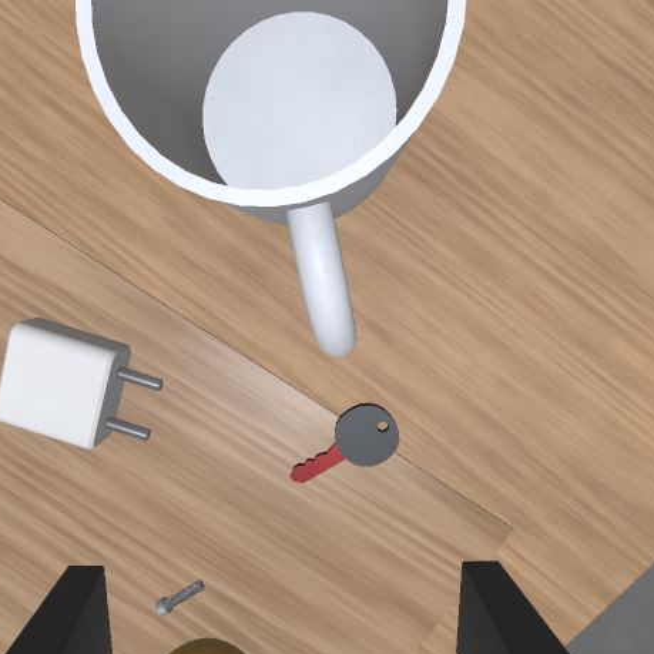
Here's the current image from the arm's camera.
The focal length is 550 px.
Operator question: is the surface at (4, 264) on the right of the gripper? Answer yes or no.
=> No.
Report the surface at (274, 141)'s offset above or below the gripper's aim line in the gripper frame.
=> 9.3 centimeters up.
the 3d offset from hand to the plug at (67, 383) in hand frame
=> 7.1 centimeters to the left / 1.4 centimeters up / 9.1 centimeters forward.
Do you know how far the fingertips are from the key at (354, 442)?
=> 9.9 centimeters.
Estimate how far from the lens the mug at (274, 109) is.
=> 18.1 centimeters.
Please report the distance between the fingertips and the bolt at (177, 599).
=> 12.9 centimeters.
